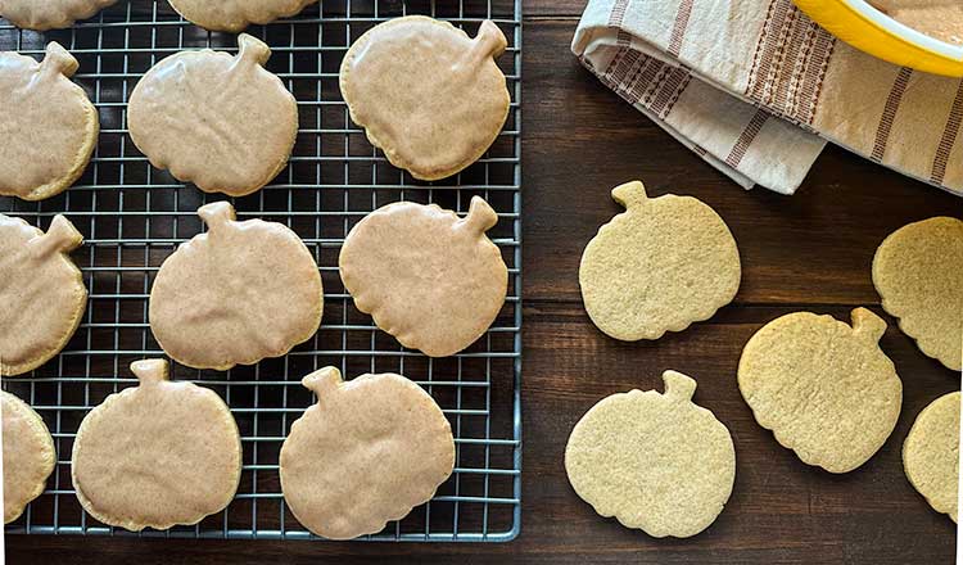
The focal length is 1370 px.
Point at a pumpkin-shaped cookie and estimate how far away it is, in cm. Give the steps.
Position in the image: (235, 293)
Edge pixels: (150, 328), (313, 261)
Size in pixels = sqrt((313 - 150)^2 + (328 - 261)^2) = 176 px
Real size ≈ 7.6 cm
Distance from the camera = focal length * real size / size in pixels = 1370 * 7.6 / 176 = 59.2 cm
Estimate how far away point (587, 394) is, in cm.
61.7
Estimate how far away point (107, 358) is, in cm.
61.2
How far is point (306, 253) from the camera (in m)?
0.59
